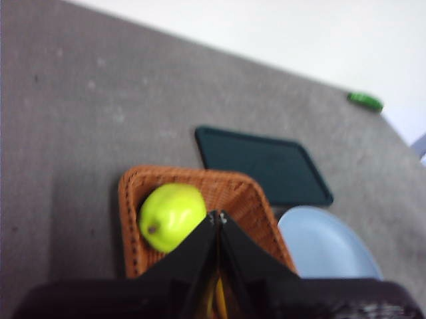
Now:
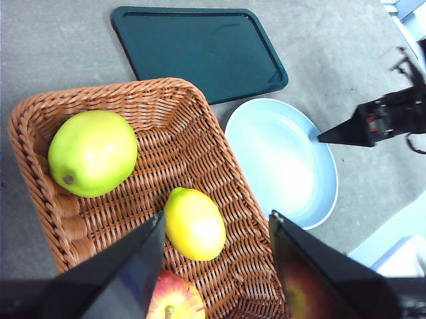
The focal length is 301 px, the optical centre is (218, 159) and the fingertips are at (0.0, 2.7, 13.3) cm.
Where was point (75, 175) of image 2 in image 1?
[159, 226]
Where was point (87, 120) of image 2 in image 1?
[175, 188]
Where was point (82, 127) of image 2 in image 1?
[171, 191]
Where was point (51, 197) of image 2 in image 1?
[138, 239]
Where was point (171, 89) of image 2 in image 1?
[236, 182]
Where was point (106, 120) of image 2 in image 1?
[189, 189]
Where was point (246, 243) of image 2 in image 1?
out of view
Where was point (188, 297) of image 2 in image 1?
out of view
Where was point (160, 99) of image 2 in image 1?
[226, 189]
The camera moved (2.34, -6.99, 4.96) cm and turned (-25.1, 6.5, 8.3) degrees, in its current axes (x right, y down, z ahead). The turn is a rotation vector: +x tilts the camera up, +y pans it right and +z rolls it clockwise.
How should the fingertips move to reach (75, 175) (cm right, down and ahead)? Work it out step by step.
In image 1: (159, 226)
Lens distortion: small
With the camera's turn undone = (159, 226) rotated by (25.1, -6.5, -8.3) degrees = (124, 103)
Parallax in y = 103 - 175 = -72 px
Pixels from centre = 103 - 159 = -56 px
Depth = (focal length * move down - pixels from centre * move ahead) / parallax = (301 * (-6.99) - (-56) * 4.96) / (-72) = (-2103.99 - (-277.76)) / (-72) = -1826.23 / (-72) = 25.4 cm
Right of the camera = (x - centre x) * depth / focal length = (75 - 218) * 25.4 / 301 = -12.1 cm
Down from the camera = (y - centre y) * depth / focal length = (175 - 159) * 25.4 / 301 = 1.4 cm
Offset = (right, down, depth) - fingertips = (-12.1, 1.4, 25.4) - (0.0, 2.7, 13.3) = (-12.1, -1.3, 12.1) cm
Is that point where the fingertips would close? no
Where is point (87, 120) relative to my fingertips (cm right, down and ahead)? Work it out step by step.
In image 1: (175, 188)
Lens distortion: small
With the camera's turn undone = (175, 188) rotated by (25.1, -6.5, -8.3) degrees = (131, 61)
Parallax in y = 61 - 120 = -59 px
Pixels from centre = 61 - 159 = -98 px
Depth = (focal length * move down - pixels from centre * move ahead) / parallax = (301 * (-6.99) - (-98) * 4.96) / (-59) = (-2103.99 - (-486.08)) / (-59) = -1617.91 / (-59) = 27.4 cm
Right of the camera = (x - centre x) * depth / focal length = (87 - 218) * 27.4 / 301 = -11.9 cm
Down from the camera = (y - centre y) * depth / focal length = (120 - 159) * 27.4 / 301 = -3.6 cm
Offset = (right, down, depth) - fingertips = (-11.9, -3.6, 27.4) - (0.0, 2.7, 13.3) = (-11.9, -6.3, 14.1) cm
Is that point where the fingertips would close? no
